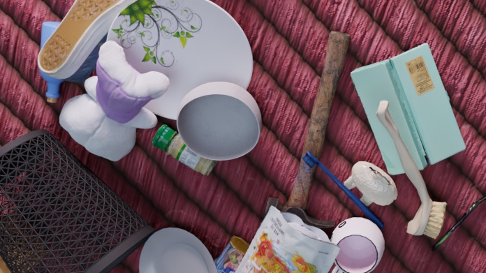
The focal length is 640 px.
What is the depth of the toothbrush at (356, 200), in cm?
105.0
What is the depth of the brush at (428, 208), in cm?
99.2
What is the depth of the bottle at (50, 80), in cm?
105.4
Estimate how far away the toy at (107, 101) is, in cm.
101.7
